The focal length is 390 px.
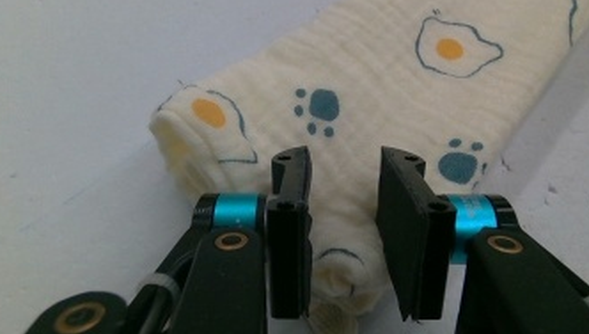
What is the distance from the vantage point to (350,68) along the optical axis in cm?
11.9

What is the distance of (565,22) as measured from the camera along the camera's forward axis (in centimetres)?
14.8

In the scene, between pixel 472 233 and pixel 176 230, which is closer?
pixel 472 233

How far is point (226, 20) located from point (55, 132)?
76mm

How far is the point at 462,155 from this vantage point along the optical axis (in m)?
0.106

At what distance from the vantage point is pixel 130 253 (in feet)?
0.362

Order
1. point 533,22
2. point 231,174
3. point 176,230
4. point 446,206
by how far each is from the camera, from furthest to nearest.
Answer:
point 533,22
point 176,230
point 231,174
point 446,206

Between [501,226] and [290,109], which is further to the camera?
[290,109]

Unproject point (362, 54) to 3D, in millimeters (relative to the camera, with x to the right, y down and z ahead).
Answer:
(22, -36, 123)

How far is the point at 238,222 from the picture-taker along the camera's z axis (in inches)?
3.13

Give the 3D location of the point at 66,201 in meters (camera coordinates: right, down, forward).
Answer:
(-0.068, 0.010, 0.117)

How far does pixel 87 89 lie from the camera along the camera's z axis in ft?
0.452

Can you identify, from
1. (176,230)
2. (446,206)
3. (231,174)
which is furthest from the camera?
(176,230)

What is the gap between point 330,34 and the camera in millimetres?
127

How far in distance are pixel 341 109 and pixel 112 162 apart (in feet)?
0.244

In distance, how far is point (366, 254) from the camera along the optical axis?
8.7 cm

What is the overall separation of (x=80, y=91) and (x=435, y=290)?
13.1 centimetres

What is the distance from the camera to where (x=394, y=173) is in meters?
0.083

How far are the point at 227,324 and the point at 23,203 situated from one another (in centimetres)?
9.7

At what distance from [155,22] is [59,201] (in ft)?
0.263

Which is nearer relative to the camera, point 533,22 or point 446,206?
point 446,206

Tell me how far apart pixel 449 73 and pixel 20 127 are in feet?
0.469

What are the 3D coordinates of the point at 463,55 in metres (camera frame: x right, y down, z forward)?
(0.059, -0.038, 0.130)
